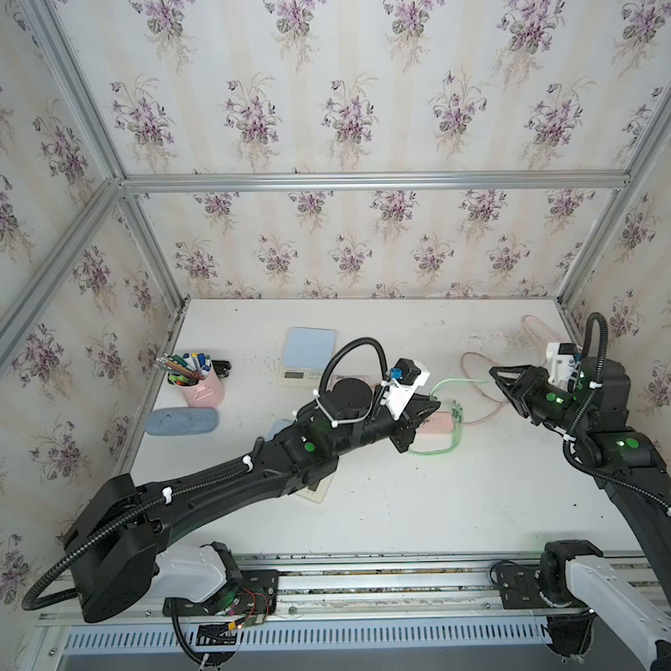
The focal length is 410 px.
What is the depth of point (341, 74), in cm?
83.0
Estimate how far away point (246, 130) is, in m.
0.897
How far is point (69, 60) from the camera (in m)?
0.756
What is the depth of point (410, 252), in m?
1.146
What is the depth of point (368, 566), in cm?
78.2
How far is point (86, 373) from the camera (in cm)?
87.3
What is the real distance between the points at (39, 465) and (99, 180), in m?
0.600
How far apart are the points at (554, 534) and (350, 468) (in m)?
0.428
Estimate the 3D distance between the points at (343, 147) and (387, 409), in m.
0.630
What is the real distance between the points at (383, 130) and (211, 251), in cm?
55.7
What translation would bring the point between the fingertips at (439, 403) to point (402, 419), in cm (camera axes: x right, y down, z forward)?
-7.1, 1.1, -8.1
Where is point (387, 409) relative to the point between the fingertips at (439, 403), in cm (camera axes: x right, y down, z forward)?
-9.4, -0.1, -6.2
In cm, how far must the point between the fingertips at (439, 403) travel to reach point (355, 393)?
20.0
